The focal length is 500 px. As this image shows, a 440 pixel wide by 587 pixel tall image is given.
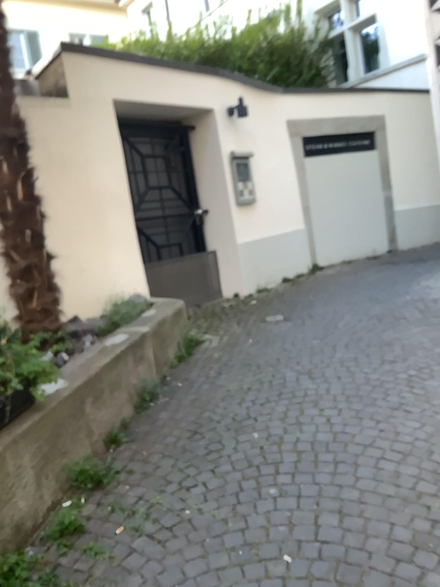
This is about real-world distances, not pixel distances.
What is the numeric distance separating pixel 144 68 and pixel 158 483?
12.8 ft

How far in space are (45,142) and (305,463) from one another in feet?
10.5

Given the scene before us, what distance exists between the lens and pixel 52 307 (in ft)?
10.8

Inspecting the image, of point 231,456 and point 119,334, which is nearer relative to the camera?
point 231,456

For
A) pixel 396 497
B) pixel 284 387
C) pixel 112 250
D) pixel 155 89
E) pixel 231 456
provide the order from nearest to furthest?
1. pixel 396 497
2. pixel 231 456
3. pixel 284 387
4. pixel 112 250
5. pixel 155 89

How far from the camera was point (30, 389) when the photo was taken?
83.3 inches

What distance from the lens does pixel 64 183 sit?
411 cm

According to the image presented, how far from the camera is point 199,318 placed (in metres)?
4.89

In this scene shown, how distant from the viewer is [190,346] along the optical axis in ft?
12.9

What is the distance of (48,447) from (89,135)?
2.96 meters

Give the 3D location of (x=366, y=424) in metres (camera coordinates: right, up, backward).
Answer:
(0.74, -0.69, -2.48)

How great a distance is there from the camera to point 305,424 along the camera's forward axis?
2561mm

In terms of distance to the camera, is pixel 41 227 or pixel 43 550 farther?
pixel 41 227

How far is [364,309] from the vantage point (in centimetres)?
454

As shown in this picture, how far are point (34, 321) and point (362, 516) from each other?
2.30 meters

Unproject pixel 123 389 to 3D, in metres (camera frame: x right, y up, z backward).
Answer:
(-0.56, -0.61, -2.93)

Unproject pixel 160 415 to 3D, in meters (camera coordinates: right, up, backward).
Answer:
(-0.34, -0.75, -2.92)

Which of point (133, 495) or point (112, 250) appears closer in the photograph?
point (133, 495)

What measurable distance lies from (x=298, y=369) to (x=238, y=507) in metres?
1.49

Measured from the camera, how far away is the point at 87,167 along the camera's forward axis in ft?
13.9

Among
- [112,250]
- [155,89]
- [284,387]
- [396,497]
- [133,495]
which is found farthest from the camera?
[155,89]

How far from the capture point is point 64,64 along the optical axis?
418cm

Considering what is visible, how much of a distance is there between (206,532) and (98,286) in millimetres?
2793
